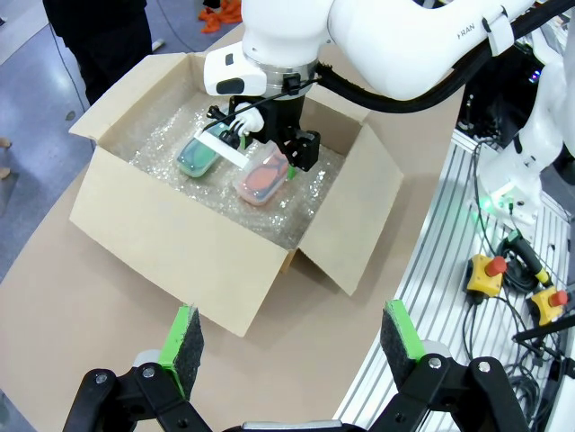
Say the depth of the box at (171, 243).

The box at (171, 243) sits about 41.6cm away.

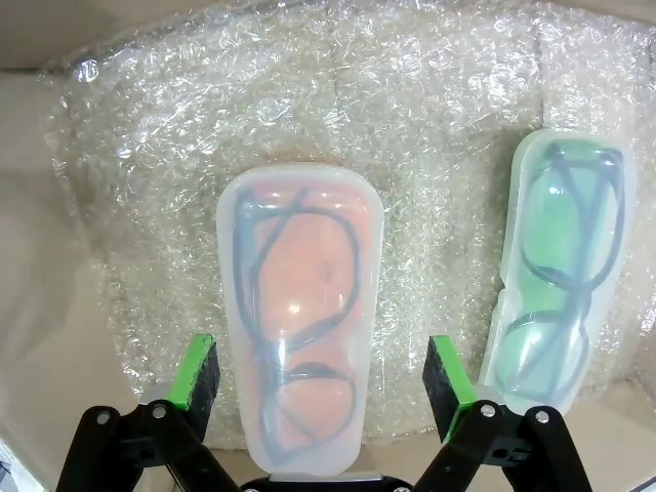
Say the depth of the spot at pixel (486, 34).

The spot at pixel (486, 34) sits about 12.3cm away.

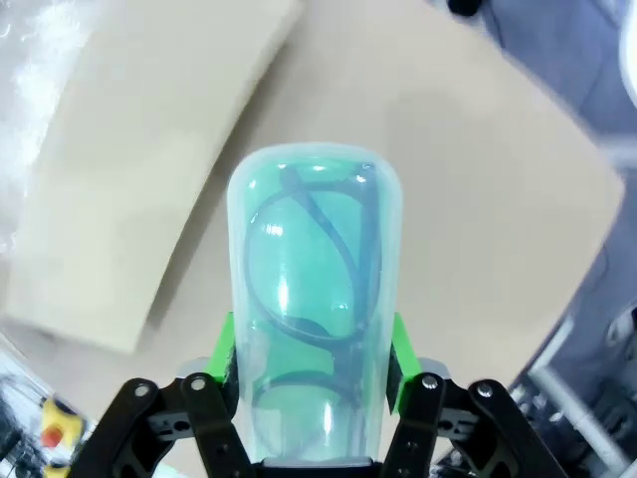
Say the depth of the mint-green case at (314, 300).

The mint-green case at (314, 300) sits about 11.9cm away.

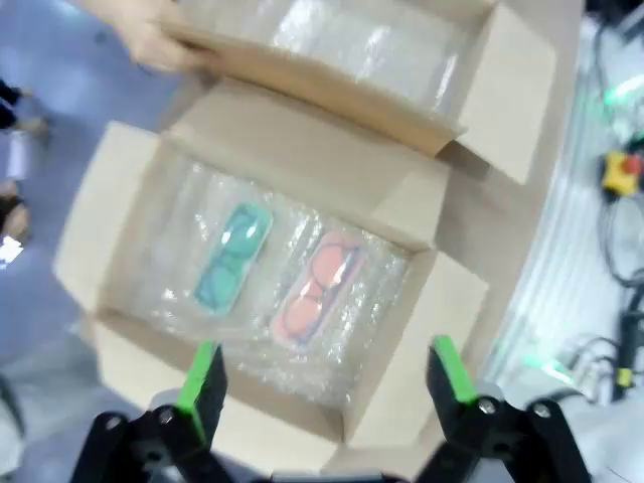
Say the depth of the spot at pixel (43, 46).

The spot at pixel (43, 46) sits about 148.4cm away.

